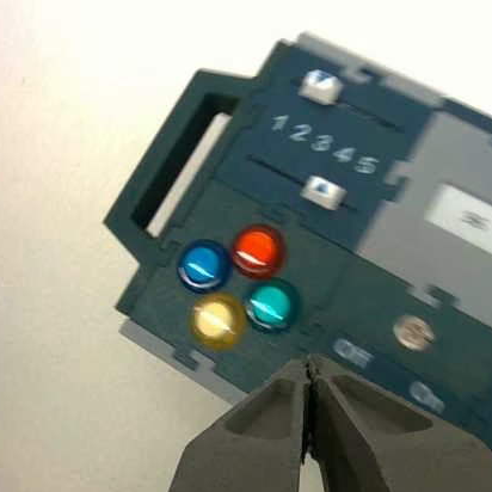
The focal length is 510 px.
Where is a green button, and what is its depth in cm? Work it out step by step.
Location: (271, 306)
Endpoints: (247, 306), (296, 306)
Span in the image = 296 - 247 = 49 px
Physical span ≈ 2.7 cm
Distance = focal length · physical span / span in the image = 510 · 2.7 / 49 = 28.1 cm
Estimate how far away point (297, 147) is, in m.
0.301
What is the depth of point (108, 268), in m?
0.400
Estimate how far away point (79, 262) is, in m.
0.404
